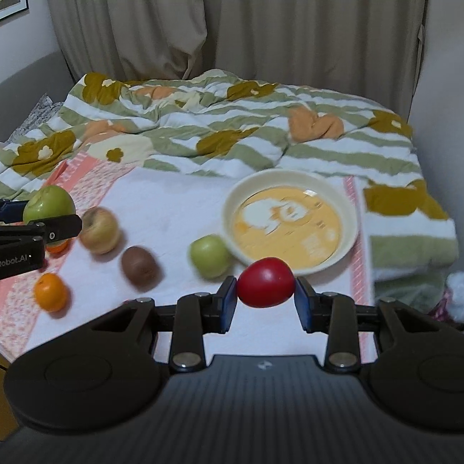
Measured point to point, the red oval fruit at [267, 282] and the green fruit at [209, 255] are eight inches apart.
The green-and-white striped quilt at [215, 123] sits thirty-eight inches from the camera.
For the green fruit at [209, 255], the width is two inches.
The photo places the cartoon-printed bowl at a depth of sixteen inches.
